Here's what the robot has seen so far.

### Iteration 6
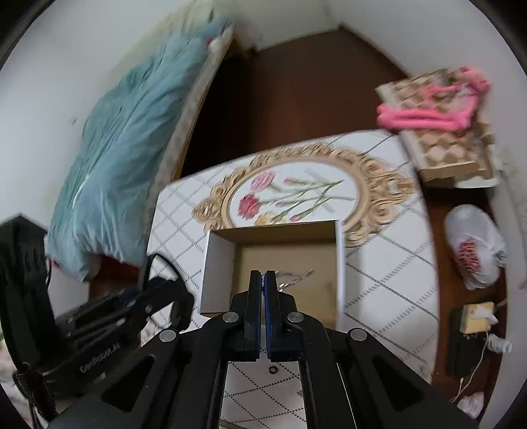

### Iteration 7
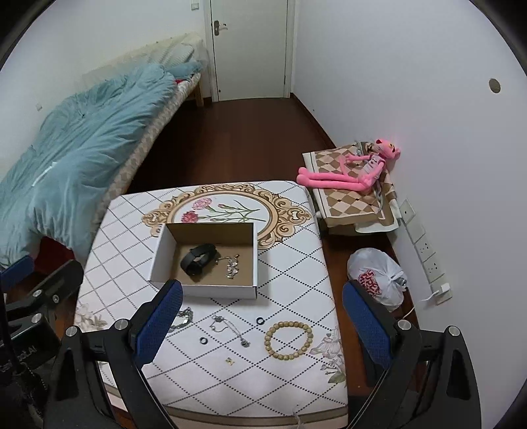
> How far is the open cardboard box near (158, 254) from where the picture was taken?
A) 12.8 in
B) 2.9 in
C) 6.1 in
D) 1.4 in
A
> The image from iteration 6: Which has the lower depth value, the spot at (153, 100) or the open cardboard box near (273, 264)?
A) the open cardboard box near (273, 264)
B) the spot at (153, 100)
A
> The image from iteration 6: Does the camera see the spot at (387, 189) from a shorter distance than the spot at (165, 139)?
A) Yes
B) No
A
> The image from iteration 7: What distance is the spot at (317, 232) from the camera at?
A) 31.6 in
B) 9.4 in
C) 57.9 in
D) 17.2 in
D
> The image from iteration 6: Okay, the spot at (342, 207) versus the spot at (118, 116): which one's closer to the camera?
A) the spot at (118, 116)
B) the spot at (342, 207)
B
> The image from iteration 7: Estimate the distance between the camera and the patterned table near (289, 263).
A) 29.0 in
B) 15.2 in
B
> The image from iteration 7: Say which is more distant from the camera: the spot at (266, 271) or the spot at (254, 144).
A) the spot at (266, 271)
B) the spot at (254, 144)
B
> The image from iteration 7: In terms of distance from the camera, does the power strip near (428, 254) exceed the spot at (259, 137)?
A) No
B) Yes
A
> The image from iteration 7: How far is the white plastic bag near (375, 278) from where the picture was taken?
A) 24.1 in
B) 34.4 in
A
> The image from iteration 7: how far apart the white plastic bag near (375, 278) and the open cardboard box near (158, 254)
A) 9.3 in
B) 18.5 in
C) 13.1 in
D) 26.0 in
D
